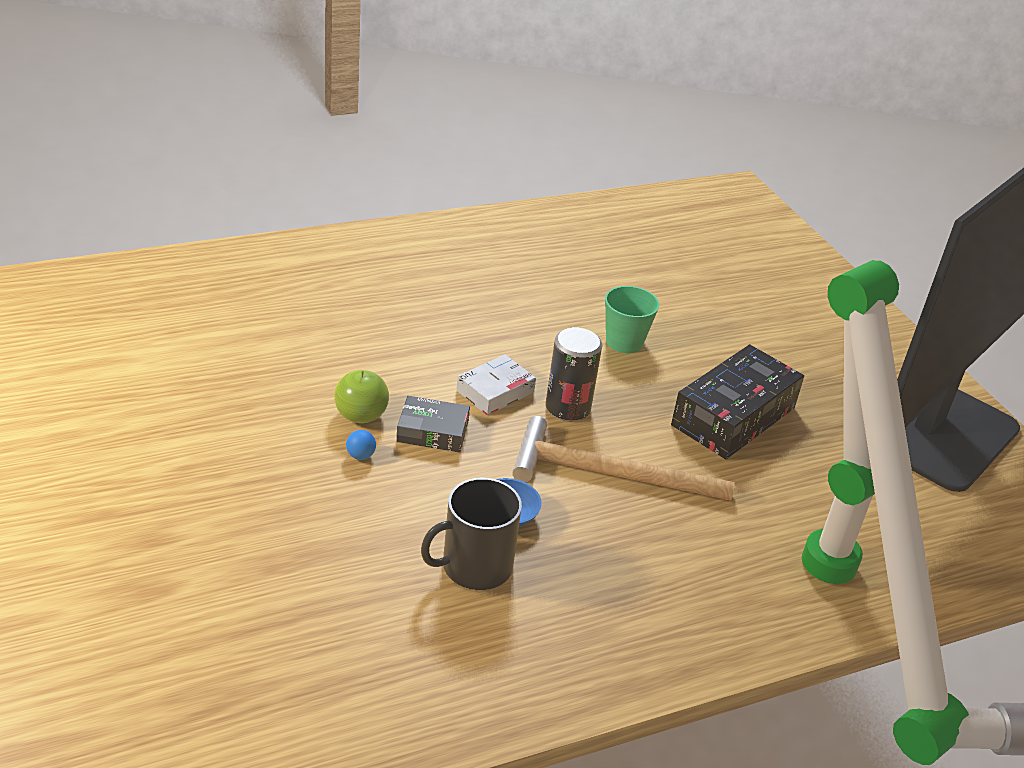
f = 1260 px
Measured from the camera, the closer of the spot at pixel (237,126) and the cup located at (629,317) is the cup located at (629,317).
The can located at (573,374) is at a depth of 1.72m.
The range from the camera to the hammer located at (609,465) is 1.68m.
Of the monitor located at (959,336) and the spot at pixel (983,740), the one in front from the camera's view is the spot at pixel (983,740).
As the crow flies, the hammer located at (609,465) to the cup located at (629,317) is 0.28m.
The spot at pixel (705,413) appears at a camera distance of 1.74m.
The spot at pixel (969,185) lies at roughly 4.37m from the camera.
